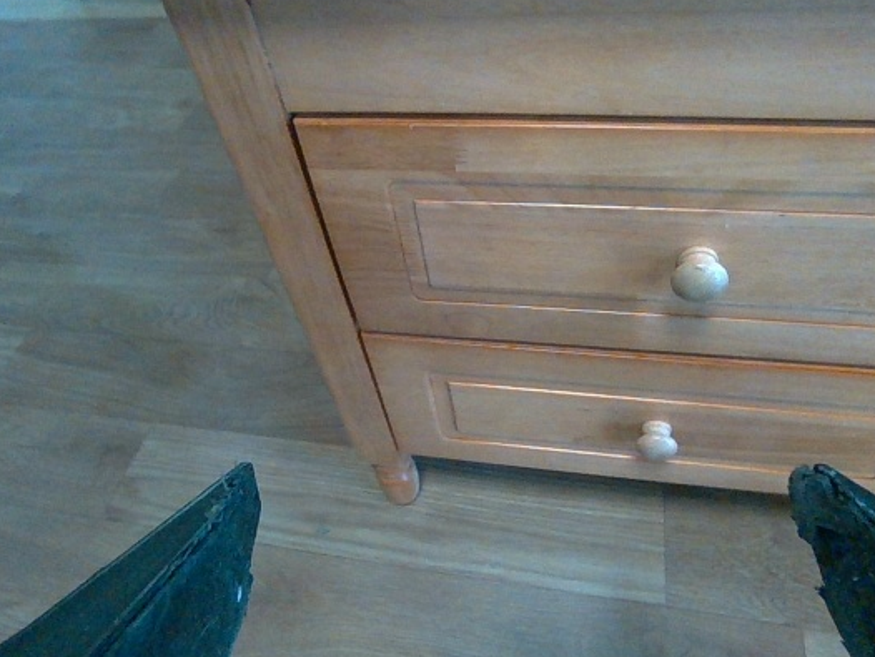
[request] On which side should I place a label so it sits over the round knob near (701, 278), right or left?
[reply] right
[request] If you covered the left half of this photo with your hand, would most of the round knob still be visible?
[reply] yes
